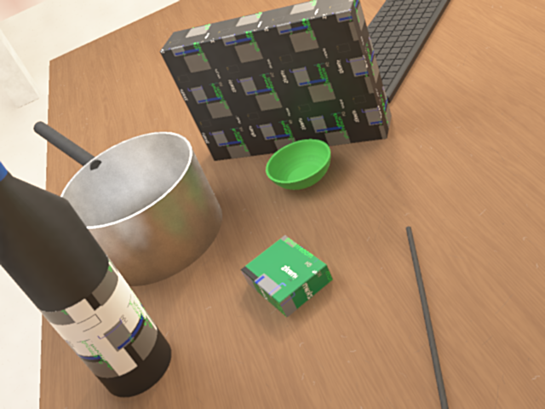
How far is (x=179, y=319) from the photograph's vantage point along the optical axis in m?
0.813

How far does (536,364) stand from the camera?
0.605 meters

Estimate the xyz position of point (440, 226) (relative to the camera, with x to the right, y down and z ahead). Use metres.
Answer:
(0.201, 0.026, 0.780)

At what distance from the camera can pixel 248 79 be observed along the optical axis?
0.937 m

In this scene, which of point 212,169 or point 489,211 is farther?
point 212,169

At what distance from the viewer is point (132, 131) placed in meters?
1.246

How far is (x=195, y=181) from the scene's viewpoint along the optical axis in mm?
868

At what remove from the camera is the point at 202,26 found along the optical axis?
95.6cm

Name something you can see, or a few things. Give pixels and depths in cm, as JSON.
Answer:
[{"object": "box", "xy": [281, 79], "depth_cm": 92.3}, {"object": "pot", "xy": [133, 188], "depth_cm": 101.1}, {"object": "bowl", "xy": [299, 164], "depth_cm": 96.5}]

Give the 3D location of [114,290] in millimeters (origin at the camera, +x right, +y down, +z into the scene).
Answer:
(-165, 90, 681)

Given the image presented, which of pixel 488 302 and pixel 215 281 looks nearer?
pixel 488 302

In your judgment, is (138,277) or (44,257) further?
(138,277)

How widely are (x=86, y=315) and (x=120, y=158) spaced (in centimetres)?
36.8

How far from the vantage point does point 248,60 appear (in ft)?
2.999

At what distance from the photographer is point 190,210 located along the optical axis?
860 millimetres

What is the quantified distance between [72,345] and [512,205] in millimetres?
521

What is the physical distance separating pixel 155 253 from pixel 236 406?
25.2 cm

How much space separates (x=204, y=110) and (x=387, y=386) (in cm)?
52.6
